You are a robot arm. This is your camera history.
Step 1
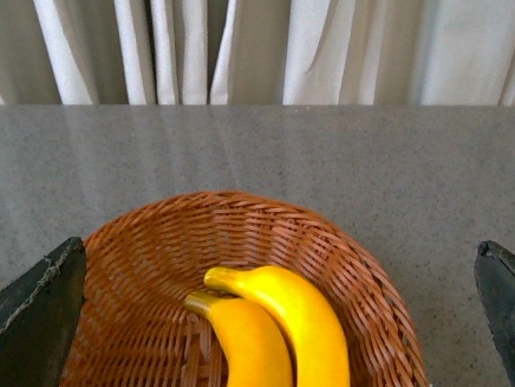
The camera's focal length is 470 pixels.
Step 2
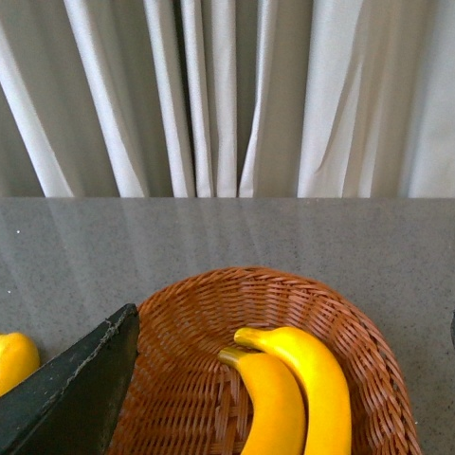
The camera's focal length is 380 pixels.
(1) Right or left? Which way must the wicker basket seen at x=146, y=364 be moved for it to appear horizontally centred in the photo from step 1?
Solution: Right
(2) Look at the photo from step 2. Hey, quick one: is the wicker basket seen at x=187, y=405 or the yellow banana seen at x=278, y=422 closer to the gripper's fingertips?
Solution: The yellow banana
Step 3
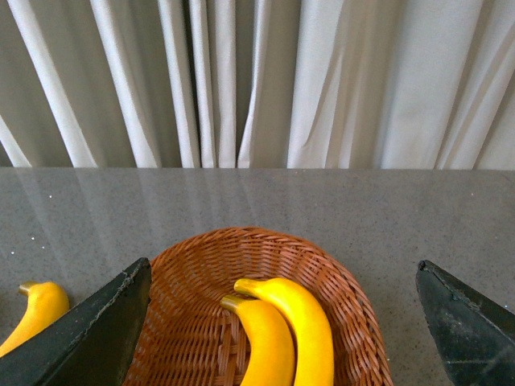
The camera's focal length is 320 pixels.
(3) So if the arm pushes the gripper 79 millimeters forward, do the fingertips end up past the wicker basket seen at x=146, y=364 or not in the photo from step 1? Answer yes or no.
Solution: No
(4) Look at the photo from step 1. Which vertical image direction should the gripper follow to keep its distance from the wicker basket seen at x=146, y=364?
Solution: Up
